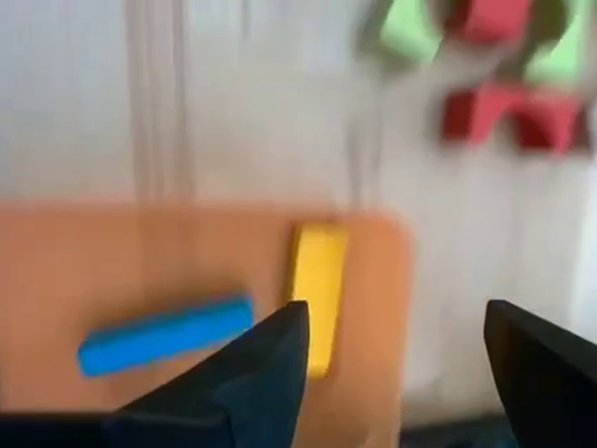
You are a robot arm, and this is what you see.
If I exchange the positions of the yellow bar and the blue block near 126,347, which way does the yellow bar travel in this photo, left or right?
left
If the arm picks up objects in order from the right of the image to the left, which does it grab first, the blue block near 126,347 or the yellow bar?
the yellow bar
